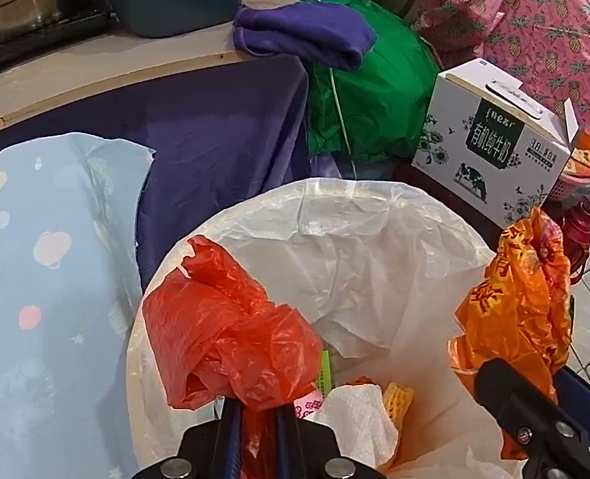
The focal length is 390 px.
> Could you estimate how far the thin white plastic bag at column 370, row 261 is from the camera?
Roughly 12.1 inches
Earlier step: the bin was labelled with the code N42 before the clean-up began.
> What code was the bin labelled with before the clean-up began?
The bin was labelled with the code N42.
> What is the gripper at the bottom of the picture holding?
A crumpled red plastic bag
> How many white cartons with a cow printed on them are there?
One
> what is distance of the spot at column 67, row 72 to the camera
Roughly 16.7 inches
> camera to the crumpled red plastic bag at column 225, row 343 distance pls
Roughly 3.9 inches
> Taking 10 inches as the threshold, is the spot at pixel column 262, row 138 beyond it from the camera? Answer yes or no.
Yes
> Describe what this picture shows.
A gripper holds a crumpled red plastic bag over a lined trash bin, while another black gripper at the right has a shiny orange wrapper, with fabric, a green bag and a white carton around the bin.
